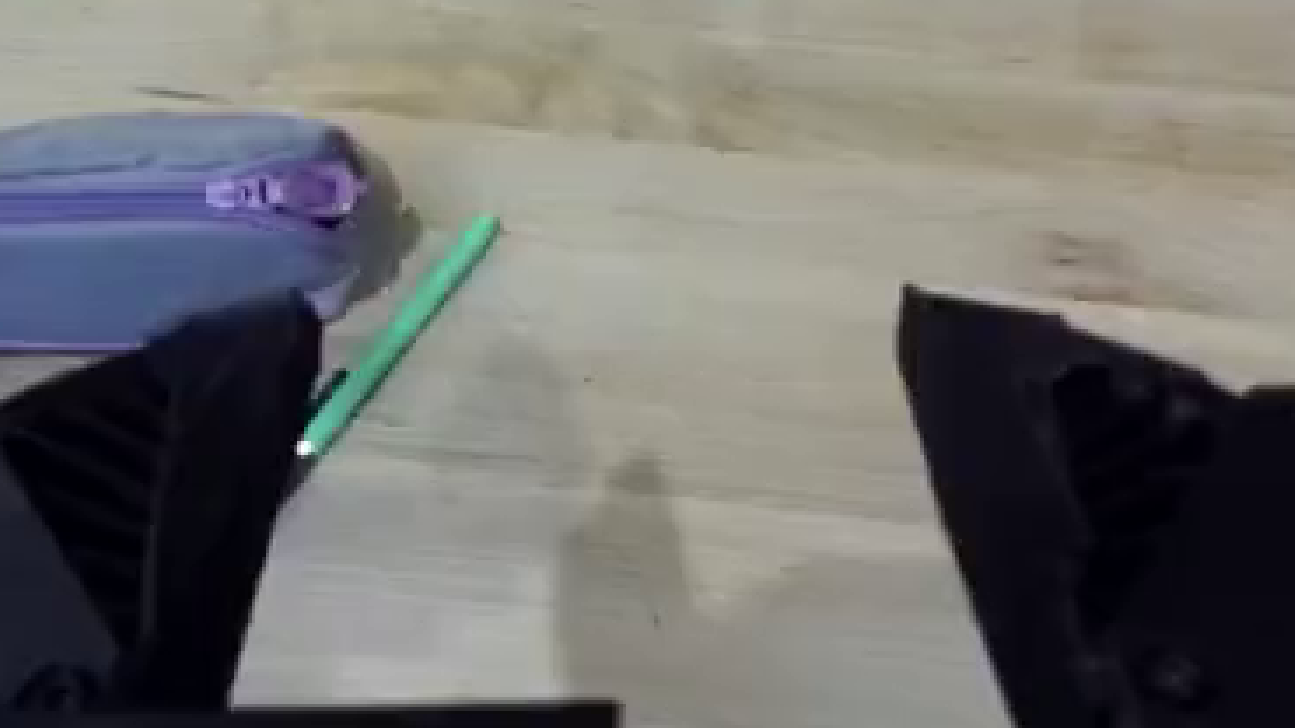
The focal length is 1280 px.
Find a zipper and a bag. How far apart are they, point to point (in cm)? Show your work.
Zipper: at (292, 194), depth: about 42.5 cm
Bag: at (43, 239), depth: about 43.2 cm
Offset in the image plane: about 8.7 cm
Depth offset = 43.2 - 42.5 = 0.7 cm
Straight-line distance = sqrt(offset in the image plane^2 + depth offset^2) = sqrt(8.7^2 + 0.7^2) = 8.7 cm
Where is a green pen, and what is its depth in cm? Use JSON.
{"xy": [456, 264], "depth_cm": 49.6}
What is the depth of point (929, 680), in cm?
45.0
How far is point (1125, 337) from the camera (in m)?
0.480
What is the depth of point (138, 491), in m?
0.139
